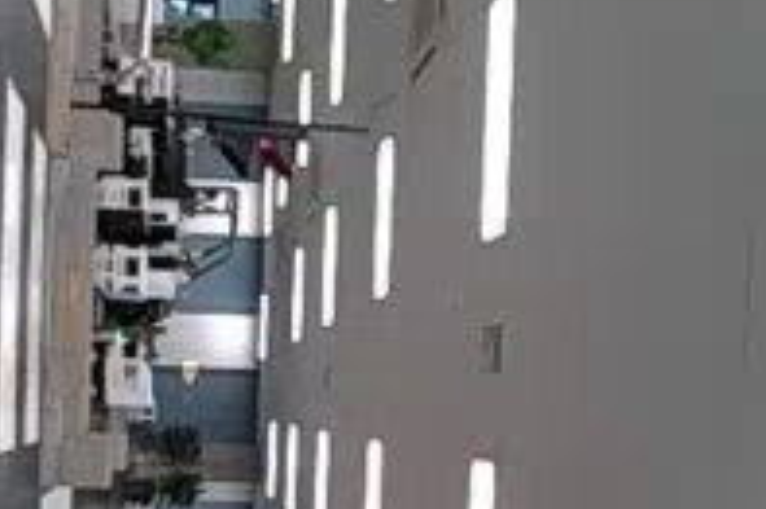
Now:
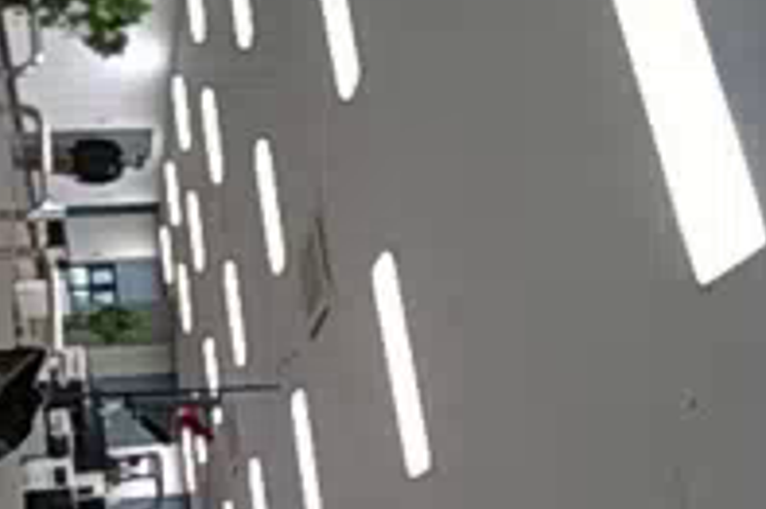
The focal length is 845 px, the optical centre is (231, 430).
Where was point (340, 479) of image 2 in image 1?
[413, 237]
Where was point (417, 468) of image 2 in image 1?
[491, 232]
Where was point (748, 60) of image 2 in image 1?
out of view
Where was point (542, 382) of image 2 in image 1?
[639, 152]
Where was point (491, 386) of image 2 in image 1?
[586, 152]
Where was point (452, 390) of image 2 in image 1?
[545, 152]
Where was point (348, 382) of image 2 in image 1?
[440, 133]
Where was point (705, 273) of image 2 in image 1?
out of view
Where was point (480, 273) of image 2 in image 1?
[604, 20]
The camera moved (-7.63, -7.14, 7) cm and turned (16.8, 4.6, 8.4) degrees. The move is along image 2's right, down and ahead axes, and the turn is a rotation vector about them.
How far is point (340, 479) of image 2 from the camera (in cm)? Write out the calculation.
Same point in image 1: (413, 237)
Lens distortion: small
Corrected for the turn = (413, 237) rotated by (-16.8, -4.6, -8.4) degrees = (328, 470)
Shift in x = 328 - 340 = -12 px
Pixels from centre = 328 - 231 = 97 px
Depth = (focal length × move right - pixels from centre × move ahead) / shift = (845 × (-7.63) - 97 × 7) / (-12) = (-6447.35 - 679) / (-12) = -7126.35 / (-12) = 593.9 cm
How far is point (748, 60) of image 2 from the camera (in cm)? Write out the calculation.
Same point in image 1: out of view, so can't triangulate
Estimated depth ≈ 207.9 cm
